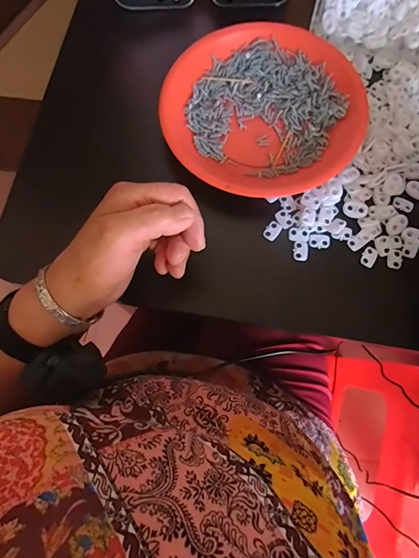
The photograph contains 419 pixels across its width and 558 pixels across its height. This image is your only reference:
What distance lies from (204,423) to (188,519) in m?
0.101

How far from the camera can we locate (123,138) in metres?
0.492

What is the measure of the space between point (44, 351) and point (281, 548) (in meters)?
0.192

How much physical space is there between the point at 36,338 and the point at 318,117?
327 mm

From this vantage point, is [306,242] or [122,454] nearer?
[122,454]

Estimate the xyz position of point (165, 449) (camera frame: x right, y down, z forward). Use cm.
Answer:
(-2.7, 10.3, 22.8)

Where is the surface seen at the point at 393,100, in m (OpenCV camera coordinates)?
(0.188, -0.182, 0.385)

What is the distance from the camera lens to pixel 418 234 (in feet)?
1.138

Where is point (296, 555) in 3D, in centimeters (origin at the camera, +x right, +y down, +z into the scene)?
(4.2, 13.6, 18.5)

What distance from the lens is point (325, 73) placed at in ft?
1.259

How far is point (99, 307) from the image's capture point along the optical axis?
0.928ft

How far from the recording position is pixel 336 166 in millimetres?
346

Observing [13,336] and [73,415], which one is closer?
[73,415]

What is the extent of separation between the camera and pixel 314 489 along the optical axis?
0.227 metres

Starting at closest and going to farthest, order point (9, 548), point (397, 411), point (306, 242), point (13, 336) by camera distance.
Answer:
point (9, 548)
point (13, 336)
point (306, 242)
point (397, 411)

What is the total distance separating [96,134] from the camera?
0.476 metres

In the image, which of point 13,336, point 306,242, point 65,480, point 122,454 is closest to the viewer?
point 65,480

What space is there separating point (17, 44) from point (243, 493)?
1.752 meters

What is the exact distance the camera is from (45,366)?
0.268 metres

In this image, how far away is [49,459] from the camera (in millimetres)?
204

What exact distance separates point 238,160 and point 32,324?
243 mm

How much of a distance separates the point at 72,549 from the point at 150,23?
0.490 metres

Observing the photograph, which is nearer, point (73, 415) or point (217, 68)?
point (73, 415)
